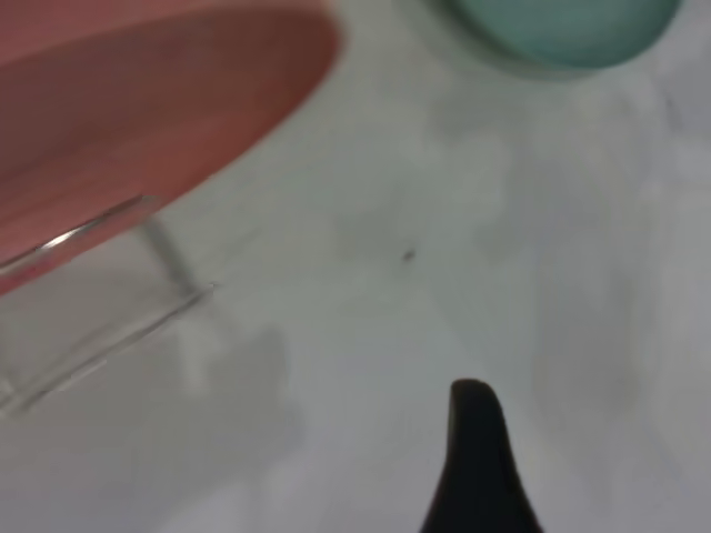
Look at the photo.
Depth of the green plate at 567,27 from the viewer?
41.4 cm.
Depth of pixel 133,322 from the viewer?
30.7 cm.
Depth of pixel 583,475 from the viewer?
40.4 cm.
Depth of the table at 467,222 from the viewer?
38.4 cm.
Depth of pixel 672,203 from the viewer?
45.1 cm.
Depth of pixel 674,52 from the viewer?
46.0 cm.
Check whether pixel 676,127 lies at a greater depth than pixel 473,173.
yes
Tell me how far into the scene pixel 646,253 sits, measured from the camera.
Somewhere near 43.7 cm.
